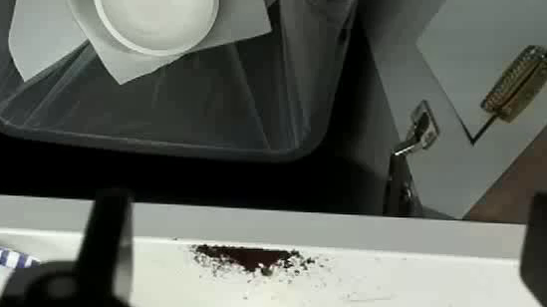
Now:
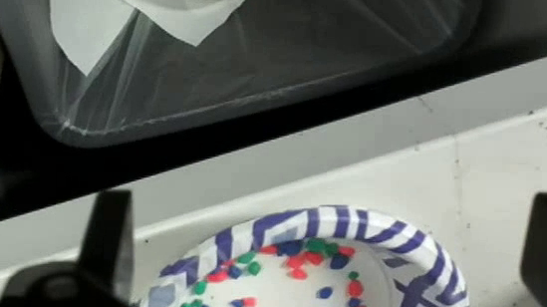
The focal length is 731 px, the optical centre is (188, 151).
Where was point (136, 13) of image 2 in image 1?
[86, 43]
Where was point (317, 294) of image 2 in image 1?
hidden
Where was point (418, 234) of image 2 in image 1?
hidden
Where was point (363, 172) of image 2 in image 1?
[68, 238]
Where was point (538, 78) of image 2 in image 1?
[200, 219]
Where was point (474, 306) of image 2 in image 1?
out of view
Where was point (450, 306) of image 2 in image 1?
out of view
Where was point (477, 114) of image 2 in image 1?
[151, 228]
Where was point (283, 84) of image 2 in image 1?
[163, 138]
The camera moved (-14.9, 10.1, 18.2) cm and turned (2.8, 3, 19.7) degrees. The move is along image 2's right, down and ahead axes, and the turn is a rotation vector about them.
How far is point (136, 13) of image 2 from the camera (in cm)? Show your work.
Same point in image 1: (86, 43)
Lens distortion: small
Without the rotation = (86, 43) rotated by (-2.8, -3, -19.7) degrees = (23, 125)
Parallax in x = 23 - 136 = -113 px
Pixels from centre = 23 - 188 = -165 px
Depth = (focal length × move right - pixels from centre × move ahead) / parallax = (731 × (-14.9) - (-165) × 18.2) / (-113) = (-10891.9 - (-3003)) / (-113) = -7888.9 / (-113) = 69.8 cm
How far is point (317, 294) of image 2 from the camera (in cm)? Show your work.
Same point in image 1: hidden, so can't triangulate
Depth ≈ 32.3 cm
